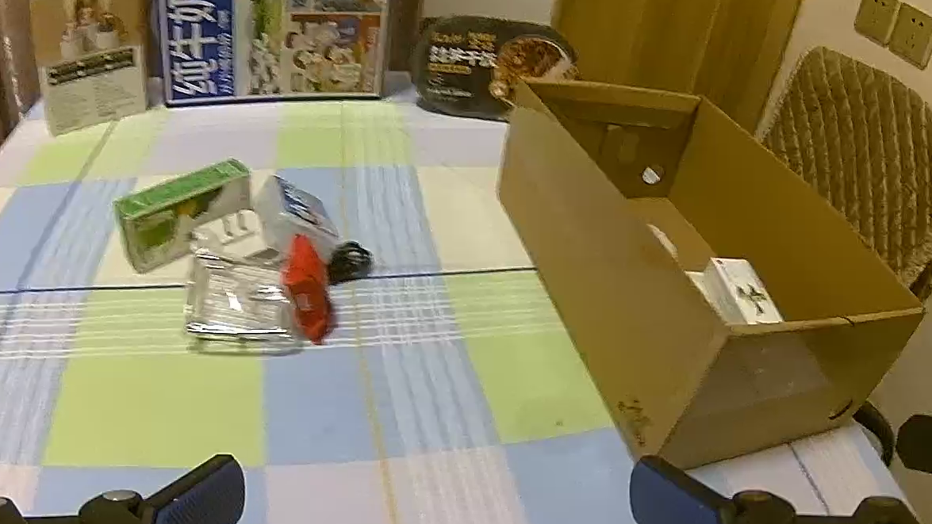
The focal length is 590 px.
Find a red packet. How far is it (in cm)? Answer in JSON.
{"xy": [308, 289], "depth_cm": 39.4}
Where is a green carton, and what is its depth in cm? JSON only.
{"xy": [181, 214], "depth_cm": 43.7}
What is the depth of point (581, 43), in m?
0.838
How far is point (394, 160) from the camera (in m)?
0.615
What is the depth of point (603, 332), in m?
0.395
